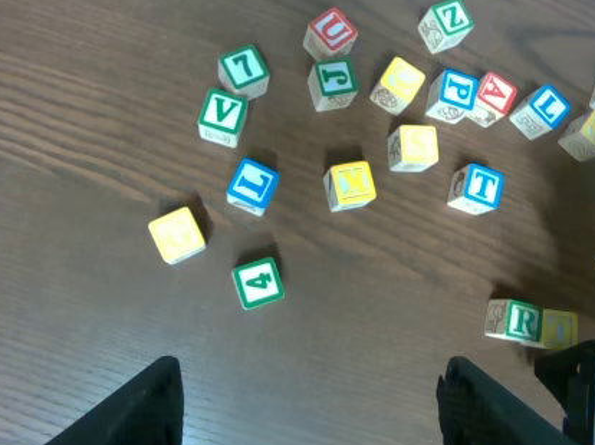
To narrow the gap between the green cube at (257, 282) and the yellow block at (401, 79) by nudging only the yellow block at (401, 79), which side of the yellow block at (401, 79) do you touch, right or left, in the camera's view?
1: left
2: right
2
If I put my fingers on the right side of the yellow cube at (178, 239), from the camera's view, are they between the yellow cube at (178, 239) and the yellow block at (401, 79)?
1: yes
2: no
1
